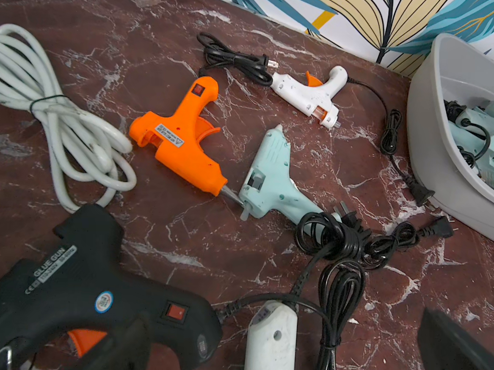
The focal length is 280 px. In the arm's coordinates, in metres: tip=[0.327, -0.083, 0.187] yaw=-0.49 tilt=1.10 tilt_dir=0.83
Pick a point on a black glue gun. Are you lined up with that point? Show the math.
Black glue gun: at (75, 291)
Spot straight below the gripper: (204, 340)
Gap right in the picture ~ -0.083 m
Gap up in the picture ~ 0.025 m
Picture right, in the arm's axes = (cos(yaw), sin(yaw)) = (cos(-0.49), sin(-0.49)) = (0.882, -0.471)
Picture up, in the arm's axes = (-sin(yaw), cos(yaw)) = (0.471, 0.882)
Move = gap right * picture right + gap up * picture up = -0.083 * (0.882, -0.471) + 0.025 * (0.471, 0.882) = (-0.061, 0.061) m
Goal = tip + move = (0.327, -0.083) + (-0.061, 0.061) = (0.266, -0.022) m
Distance to move = sqrt((-0.061)**2 + 0.061**2) = 0.086 m
Lined up (within 0.02 m)? 0.086 >= 0.02, so no
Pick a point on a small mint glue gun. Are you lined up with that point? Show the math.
Small mint glue gun: at (269, 190)
Spot straight below the gripper: (204, 340)
Gap right in the picture ~ 0.052 m
Gap up in the picture ~ 0.126 m
Picture right, in the arm's axes = (cos(yaw), sin(yaw)) = (cos(-0.49), sin(-0.49)) = (0.882, -0.471)
Picture up, in the arm's axes = (-sin(yaw), cos(yaw)) = (0.471, 0.882)
Move = gap right * picture right + gap up * picture up = 0.052 * (0.882, -0.471) + 0.126 * (0.471, 0.882) = (0.105, 0.087) m
Goal = tip + move = (0.327, -0.083) + (0.105, 0.087) = (0.432, 0.004) m
Distance to move = sqrt(0.105**2 + 0.087**2) = 0.136 m
Lined up (within 0.02 m)? 0.136 >= 0.02, so no
